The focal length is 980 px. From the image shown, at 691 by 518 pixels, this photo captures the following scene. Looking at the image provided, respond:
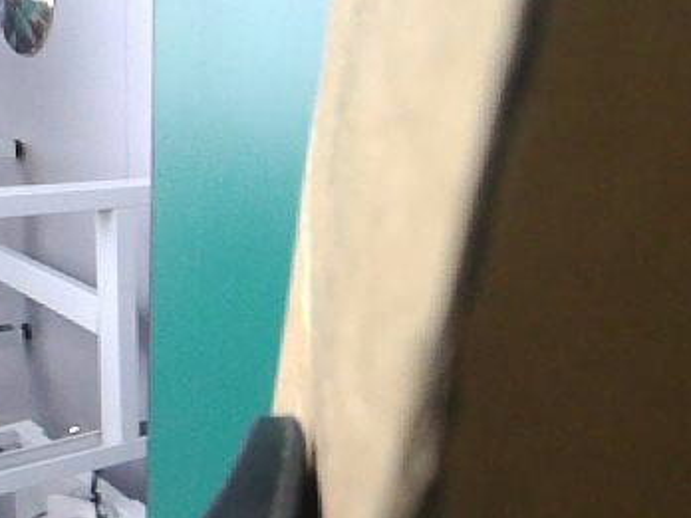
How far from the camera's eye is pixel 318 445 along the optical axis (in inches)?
3.89

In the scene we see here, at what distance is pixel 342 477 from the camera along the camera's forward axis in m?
0.088

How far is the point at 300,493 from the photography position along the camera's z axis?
98mm

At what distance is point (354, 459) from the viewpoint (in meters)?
0.084
